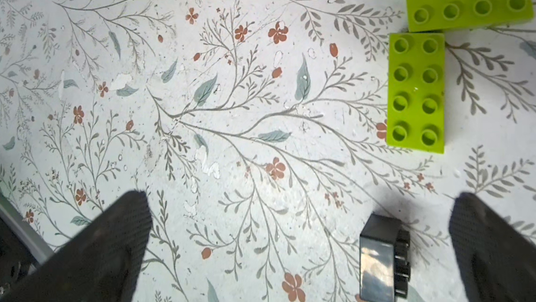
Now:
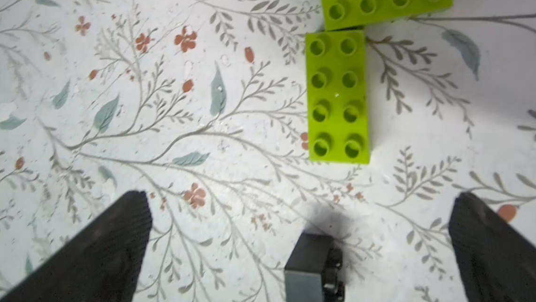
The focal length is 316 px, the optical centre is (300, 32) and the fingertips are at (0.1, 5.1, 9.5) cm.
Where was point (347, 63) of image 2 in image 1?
[428, 61]
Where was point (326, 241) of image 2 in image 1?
[395, 224]
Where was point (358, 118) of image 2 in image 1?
[436, 111]
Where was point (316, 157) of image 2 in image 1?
[394, 142]
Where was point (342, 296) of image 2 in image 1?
[408, 276]
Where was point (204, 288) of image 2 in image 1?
[278, 252]
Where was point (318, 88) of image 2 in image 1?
[400, 81]
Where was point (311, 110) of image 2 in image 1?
[391, 100]
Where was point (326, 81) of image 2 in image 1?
[407, 75]
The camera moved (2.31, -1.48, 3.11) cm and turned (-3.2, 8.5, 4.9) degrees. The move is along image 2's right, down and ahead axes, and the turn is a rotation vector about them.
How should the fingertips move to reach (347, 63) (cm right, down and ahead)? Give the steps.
Same point in image 1: (428, 61)
Lens distortion: small
Without the rotation = (428, 61) rotated by (3.2, -8.5, -4.9) degrees = (377, 34)
Parallax in x = 377 - 347 = 30 px
Pixels from centre = 377 - 300 = 77 px
Depth = (focal length * move right - pixels from centre * move ahead) / parallax = (316 * 2.31 - 77 * 3.11) / 30 = (729.96 - 239.47) / 30 = 490.49 / 30 = 16.3 cm
Right of the camera = (x - centre x) * depth / focal length = (347 - 300) * 16.3 / 316 = 2.4 cm
Down from the camera = (y - centre y) * depth / focal length = (63 - 32) * 16.3 / 316 = 1.6 cm
Offset = (right, down, depth) - fingertips = (2.4, 1.6, 16.3) - (0.1, 5.1, 9.5) = (2.3, -3.5, 6.8) cm
Would the fingertips close on that exact spot? no
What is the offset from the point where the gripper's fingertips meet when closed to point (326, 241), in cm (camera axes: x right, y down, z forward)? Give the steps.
Same point in image 1: (395, 224)
Lens distortion: small
Without the rotation = (395, 224) rotated by (3.2, -8.5, -4.9) degrees = (358, 188)
Parallax in y = 188 - 241 = -53 px
Pixels from centre = 188 - 32 = 156 px
Depth = (focal length * move down - pixels from centre * move ahead) / parallax = (316 * (-1.48) - 156 * 3.11) / (-53) = (-467.68 - 485.16) / (-53) = -952.84 / (-53) = 18.0 cm
Right of the camera ~ 1.5 cm
Down from the camera ~ 11.1 cm
Offset = (right, down, depth) - fingertips = (1.5, 11.1, 18.0) - (0.1, 5.1, 9.5) = (1.4, 6.0, 8.5) cm
Would the fingertips close on that exact spot? no
